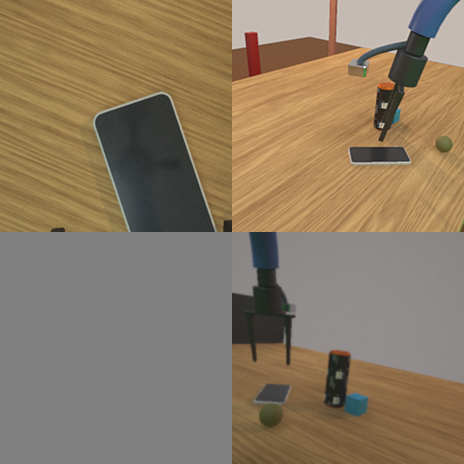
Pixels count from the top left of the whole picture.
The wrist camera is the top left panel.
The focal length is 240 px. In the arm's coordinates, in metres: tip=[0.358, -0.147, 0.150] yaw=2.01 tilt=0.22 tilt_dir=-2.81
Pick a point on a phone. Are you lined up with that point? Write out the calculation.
Phone: at (156, 180)
Where the gripper would land: (140, 186)
Error right in the image: about 0.013 m
Error up in the image: about 0.005 m
Image right, in the arm's axes = (cos(yaw), sin(yaw)) = (cos(2.01), sin(2.01)) = (-0.425, 0.905)
Image up, in the arm's axes = (-sin(yaw), cos(yaw)) = (-0.905, -0.425)
Move = error right * image right + error up * image up = 0.013 * (-0.425, 0.905) + 0.005 * (-0.905, -0.425) = (-0.010, 0.010) m
Goal = tip + move = (0.358, -0.147) + (-0.010, 0.010) = (0.348, -0.137) m
Length of the move = sqrt((-0.010)^2 + 0.010^2) = 0.014 m
Lined up (within 0.02 m)? 0.014 < 0.02, so yes
